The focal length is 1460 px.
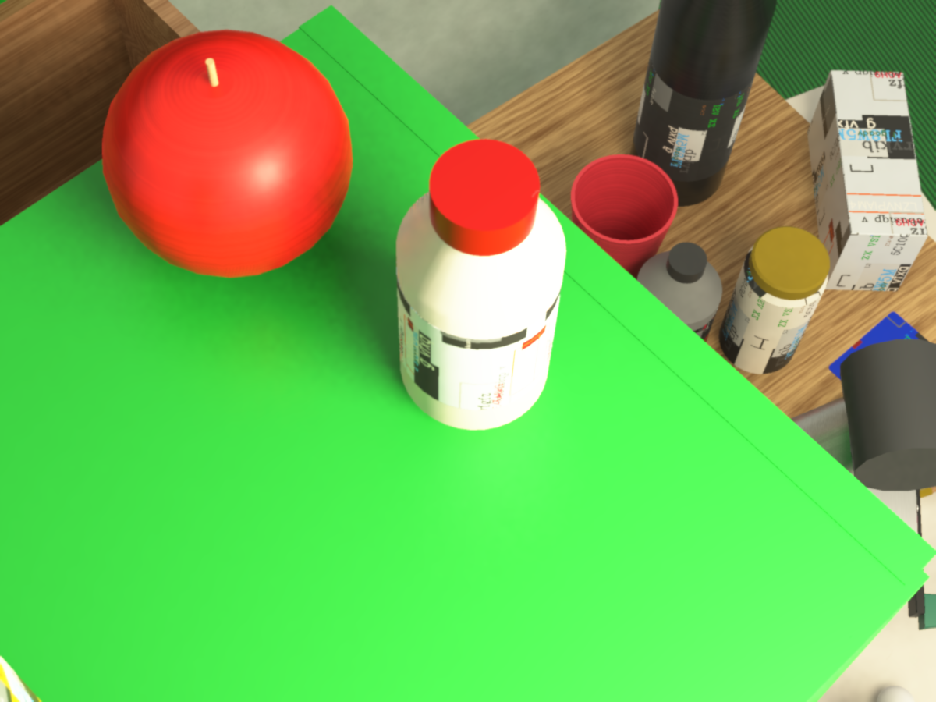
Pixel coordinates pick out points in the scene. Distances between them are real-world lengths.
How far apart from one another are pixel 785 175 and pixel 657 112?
0.179 meters

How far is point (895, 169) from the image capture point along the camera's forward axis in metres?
1.238

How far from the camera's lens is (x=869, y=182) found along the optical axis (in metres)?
1.231

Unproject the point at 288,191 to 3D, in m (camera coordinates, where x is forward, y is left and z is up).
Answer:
(0.451, 0.055, 0.049)

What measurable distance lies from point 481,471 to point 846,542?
0.117 m

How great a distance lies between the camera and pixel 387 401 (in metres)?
0.481

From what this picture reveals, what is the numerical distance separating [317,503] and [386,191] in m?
0.120

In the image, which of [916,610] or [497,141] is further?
[916,610]

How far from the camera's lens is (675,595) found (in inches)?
17.78

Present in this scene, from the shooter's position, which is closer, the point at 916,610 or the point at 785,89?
the point at 916,610

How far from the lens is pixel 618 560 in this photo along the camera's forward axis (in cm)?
45.7

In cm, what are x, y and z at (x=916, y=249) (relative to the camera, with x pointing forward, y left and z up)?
(122.7, -37.6, 8.5)

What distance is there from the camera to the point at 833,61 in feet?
7.944

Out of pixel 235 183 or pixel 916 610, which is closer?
pixel 235 183

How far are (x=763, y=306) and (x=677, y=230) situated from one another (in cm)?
18.4

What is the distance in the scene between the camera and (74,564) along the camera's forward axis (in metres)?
0.452

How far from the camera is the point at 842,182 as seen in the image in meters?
1.237
